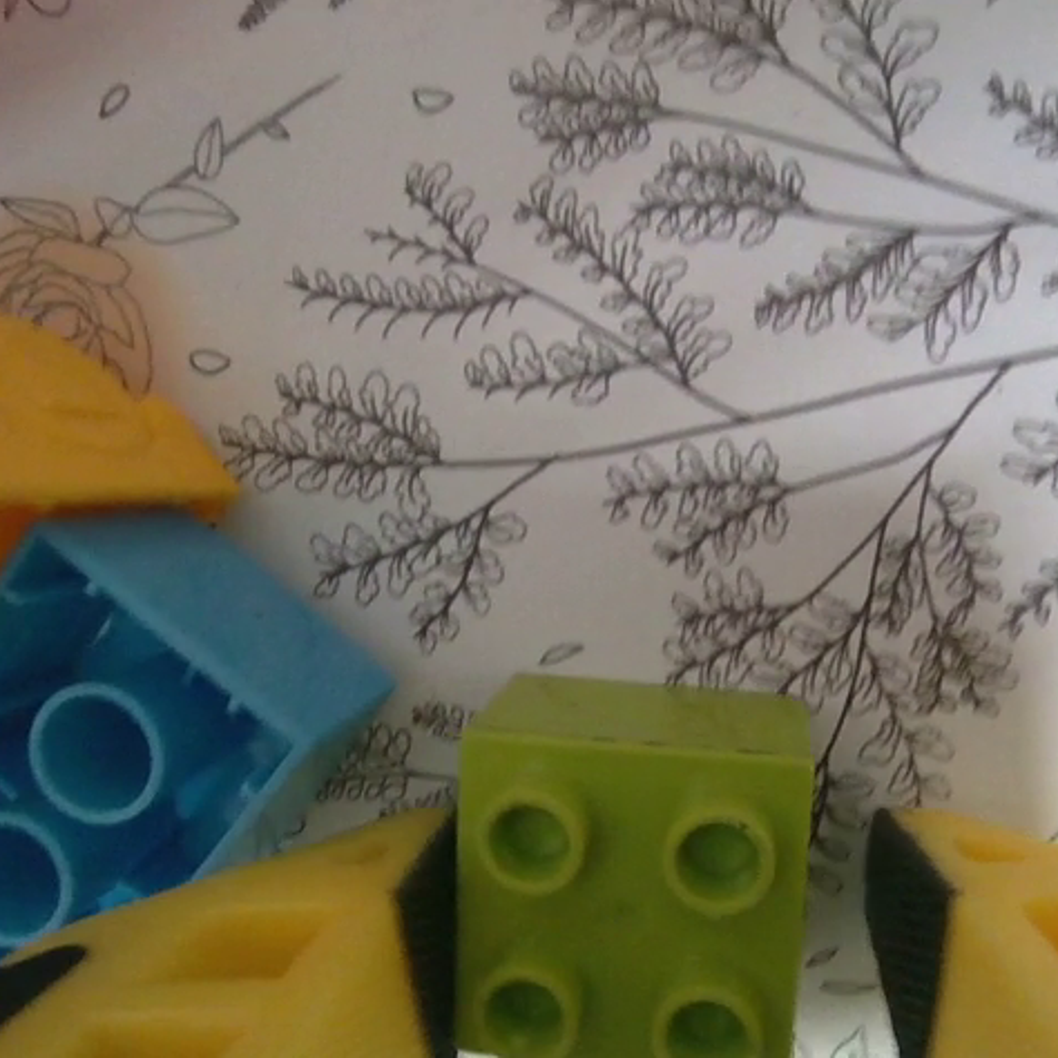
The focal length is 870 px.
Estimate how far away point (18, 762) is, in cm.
8.0
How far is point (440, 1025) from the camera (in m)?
0.080
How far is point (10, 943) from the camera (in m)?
0.080
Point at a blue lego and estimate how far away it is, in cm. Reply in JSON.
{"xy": [114, 746], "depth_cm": 8.0}
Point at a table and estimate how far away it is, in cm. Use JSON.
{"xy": [829, 322], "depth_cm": 8.9}
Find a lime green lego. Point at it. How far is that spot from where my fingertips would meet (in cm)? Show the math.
Where the fingertips would meet: at (673, 841), depth ≈ 9.4 cm
Lime green lego: at (632, 891), depth ≈ 7.9 cm
Ahead = object depth - fingertip depth = 7.9 - 9.4 = -1.5 cm
Right of the fingertips ≈ -0.4 cm
Down from the fingertips ≈ -0.1 cm
Straight-line distance = √(ahead² + right² + down²) = √((-1.5)² + (-0.4)² + (-0.1)²) = 1.6 cm
